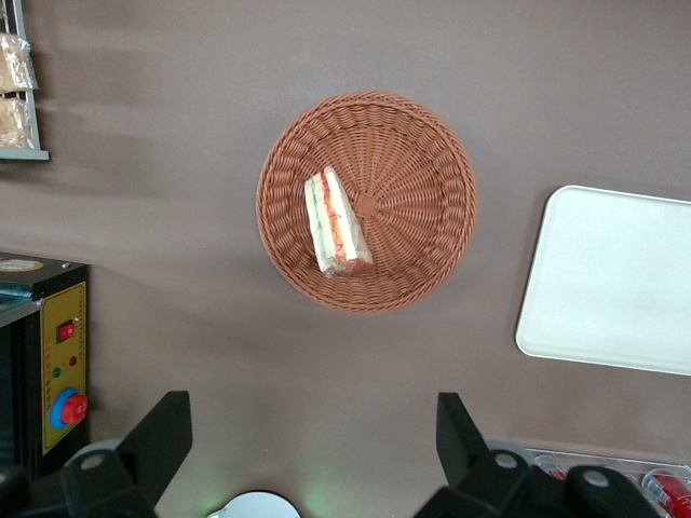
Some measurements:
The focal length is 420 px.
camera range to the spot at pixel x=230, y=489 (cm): 71.7
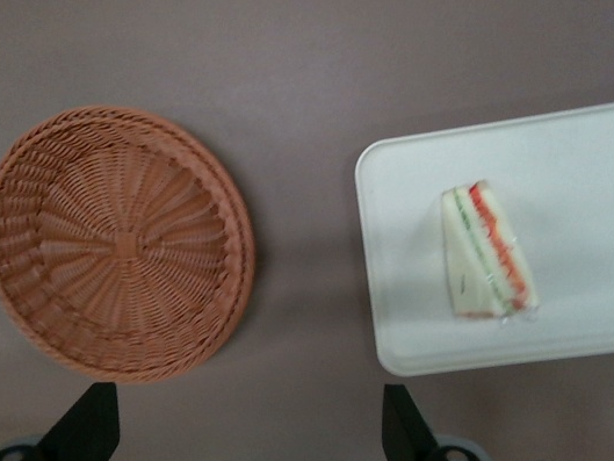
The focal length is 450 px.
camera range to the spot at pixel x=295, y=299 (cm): 51.5
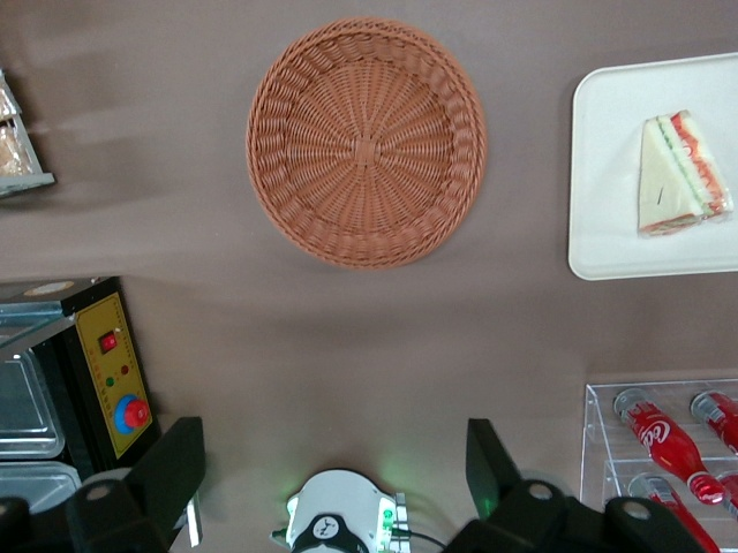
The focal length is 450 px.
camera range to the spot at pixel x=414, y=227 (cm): 59.3
